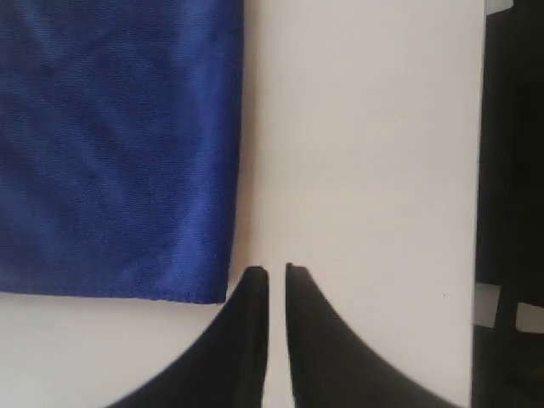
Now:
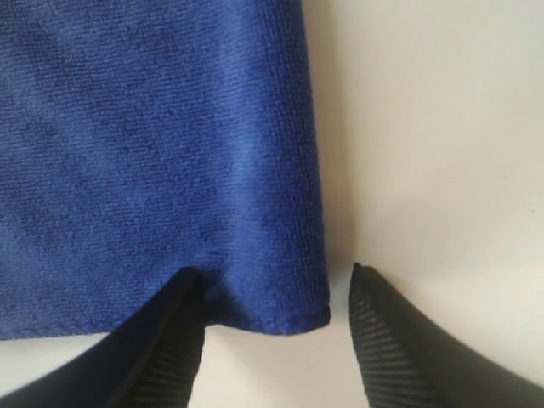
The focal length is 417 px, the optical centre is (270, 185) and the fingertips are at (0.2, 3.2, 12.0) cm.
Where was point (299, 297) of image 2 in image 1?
[213, 284]
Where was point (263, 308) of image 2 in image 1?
[191, 288]
